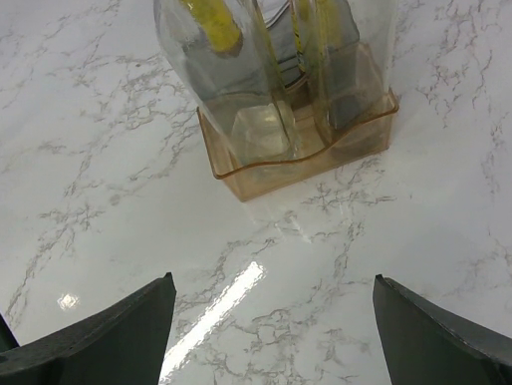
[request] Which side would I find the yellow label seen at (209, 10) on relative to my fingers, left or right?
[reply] left
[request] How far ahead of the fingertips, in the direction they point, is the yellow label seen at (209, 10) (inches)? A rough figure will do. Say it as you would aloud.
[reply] six inches
